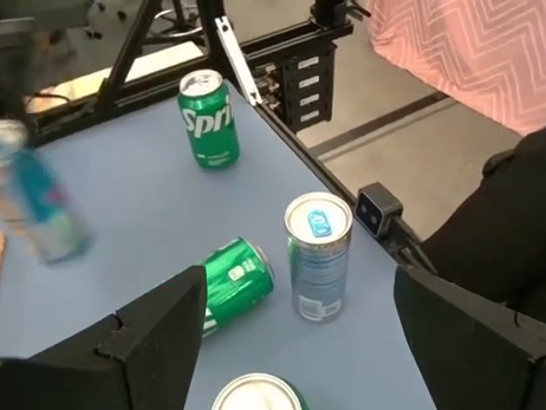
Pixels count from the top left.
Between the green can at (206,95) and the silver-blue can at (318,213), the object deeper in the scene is the green can.
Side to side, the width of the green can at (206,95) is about 6 cm.
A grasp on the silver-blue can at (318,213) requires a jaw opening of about 5 cm.
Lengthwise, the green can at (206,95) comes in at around 13 cm.
